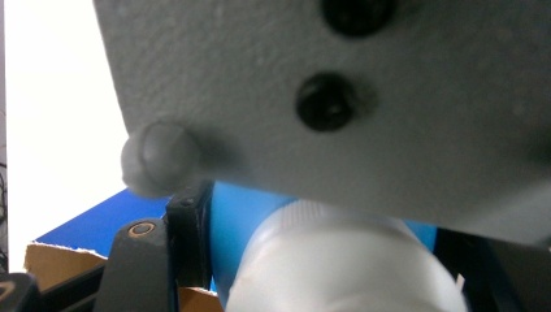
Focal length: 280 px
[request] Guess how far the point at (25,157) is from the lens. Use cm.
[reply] 39.3 centimetres
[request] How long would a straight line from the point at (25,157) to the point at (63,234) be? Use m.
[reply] 0.232 metres
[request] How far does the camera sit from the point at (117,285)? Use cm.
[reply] 6.9 centimetres
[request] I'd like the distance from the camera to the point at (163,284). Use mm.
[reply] 70 millimetres
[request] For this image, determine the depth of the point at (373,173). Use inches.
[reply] 1.7 inches
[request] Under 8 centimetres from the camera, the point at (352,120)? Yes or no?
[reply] Yes
